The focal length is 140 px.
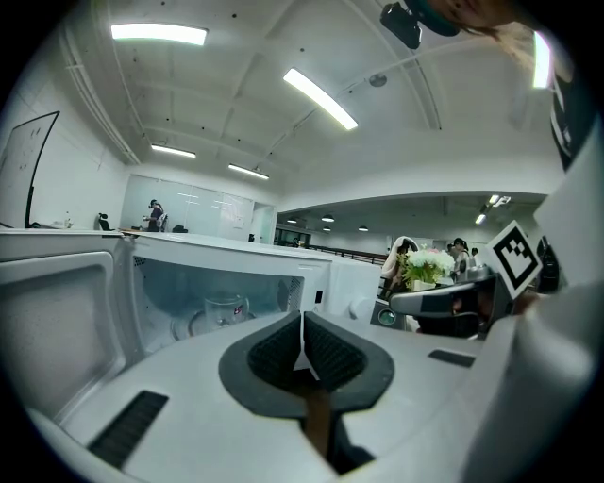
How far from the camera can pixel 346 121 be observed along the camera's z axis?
1650 millimetres

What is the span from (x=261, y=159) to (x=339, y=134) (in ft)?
8.623

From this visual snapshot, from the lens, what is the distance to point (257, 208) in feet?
17.805

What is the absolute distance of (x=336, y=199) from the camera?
11.832 feet

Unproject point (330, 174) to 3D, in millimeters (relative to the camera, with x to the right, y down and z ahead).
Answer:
(831, -1890, 3749)

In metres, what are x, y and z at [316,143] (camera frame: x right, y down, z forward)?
(0.429, -2.741, 3.502)

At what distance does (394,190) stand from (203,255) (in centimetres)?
321.1

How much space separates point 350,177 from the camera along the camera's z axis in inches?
128.36

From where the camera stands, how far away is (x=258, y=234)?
557.8cm

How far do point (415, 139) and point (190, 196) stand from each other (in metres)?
6.104

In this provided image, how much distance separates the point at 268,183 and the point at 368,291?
5.919 metres

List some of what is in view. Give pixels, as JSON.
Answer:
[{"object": "clear glass cup", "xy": [226, 310]}]

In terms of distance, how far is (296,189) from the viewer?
4964 mm

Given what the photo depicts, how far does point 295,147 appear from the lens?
378.9 centimetres

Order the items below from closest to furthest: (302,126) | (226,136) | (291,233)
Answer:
(302,126) < (226,136) < (291,233)

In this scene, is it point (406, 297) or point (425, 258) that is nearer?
point (406, 297)

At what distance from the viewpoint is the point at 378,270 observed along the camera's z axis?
24.4 centimetres

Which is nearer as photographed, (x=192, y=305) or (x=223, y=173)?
(x=192, y=305)
